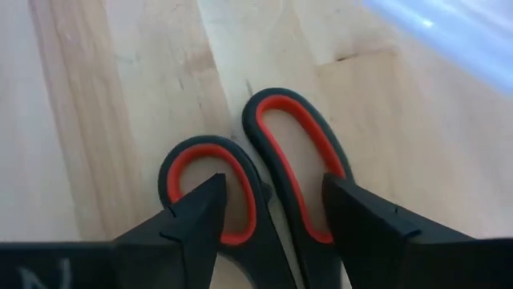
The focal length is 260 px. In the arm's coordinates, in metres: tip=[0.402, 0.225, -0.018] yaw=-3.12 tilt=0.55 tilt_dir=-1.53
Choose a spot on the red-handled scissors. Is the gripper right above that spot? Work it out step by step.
Red-handled scissors: pixel (272, 160)
Going straight down, the gripper lands at: (281, 189)
Error right in the picture ≈ -0.004 m
Error up in the picture ≈ 0.010 m
Picture right, in the arm's axes = (cos(yaw), sin(yaw)) = (cos(-3.12), sin(-3.12)) = (-1.000, -0.022)
Picture up, in the arm's axes = (-sin(yaw), cos(yaw)) = (0.022, -1.000)
Move = error right × picture right + error up × picture up = -0.004 × (-1.000, -0.022) + 0.010 × (0.022, -1.000) = (0.004, -0.010) m
Goal = tip + move = (0.402, 0.225) + (0.004, -0.010) = (0.406, 0.215) m
Length of the move = √(0.004² + (-0.010)²) = 0.011 m
Lined up (within 0.02 m)? 0.011 < 0.02, so yes
